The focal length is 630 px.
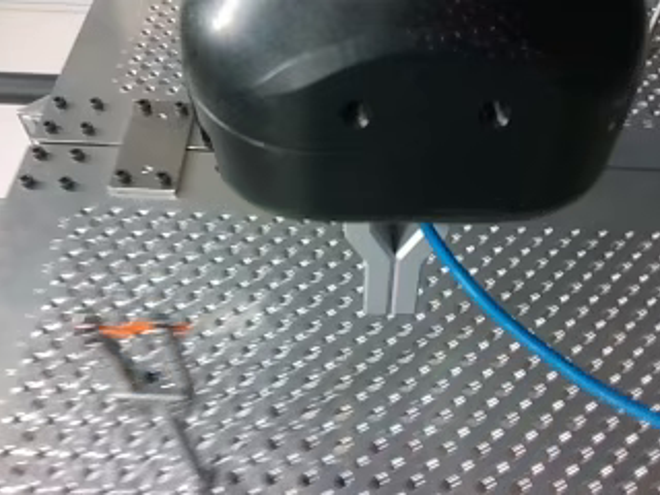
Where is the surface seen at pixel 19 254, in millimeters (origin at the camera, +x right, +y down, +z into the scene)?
(-215, 5, 441)

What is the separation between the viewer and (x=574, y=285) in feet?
1.425

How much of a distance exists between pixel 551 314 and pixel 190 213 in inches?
10.49

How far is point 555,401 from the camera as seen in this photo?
14.95 inches

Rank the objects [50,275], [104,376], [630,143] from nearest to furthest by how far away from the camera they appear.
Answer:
1. [104,376]
2. [50,275]
3. [630,143]

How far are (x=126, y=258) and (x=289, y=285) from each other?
0.384ft

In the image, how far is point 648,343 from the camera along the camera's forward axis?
410 mm

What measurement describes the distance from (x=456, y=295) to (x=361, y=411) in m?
0.107

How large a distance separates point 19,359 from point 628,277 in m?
0.407

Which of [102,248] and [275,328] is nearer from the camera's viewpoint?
[275,328]

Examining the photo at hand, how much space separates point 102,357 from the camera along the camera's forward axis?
0.394 metres

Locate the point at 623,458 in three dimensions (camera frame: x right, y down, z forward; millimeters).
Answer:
(171, 123, 359)

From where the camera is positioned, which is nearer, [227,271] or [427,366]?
[427,366]

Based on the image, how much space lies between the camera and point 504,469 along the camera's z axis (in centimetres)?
35.6

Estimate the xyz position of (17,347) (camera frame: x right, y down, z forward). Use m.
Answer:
(-0.196, 0.063, 0.398)

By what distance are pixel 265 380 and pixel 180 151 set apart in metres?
0.209

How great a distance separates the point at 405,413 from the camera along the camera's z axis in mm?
375

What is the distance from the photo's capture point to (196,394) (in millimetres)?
380

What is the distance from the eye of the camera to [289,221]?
463 mm

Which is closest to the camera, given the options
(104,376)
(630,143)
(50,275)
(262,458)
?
(262,458)

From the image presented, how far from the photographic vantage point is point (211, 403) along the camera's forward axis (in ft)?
1.234

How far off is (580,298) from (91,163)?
1.236 feet

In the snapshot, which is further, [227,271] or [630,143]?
[630,143]
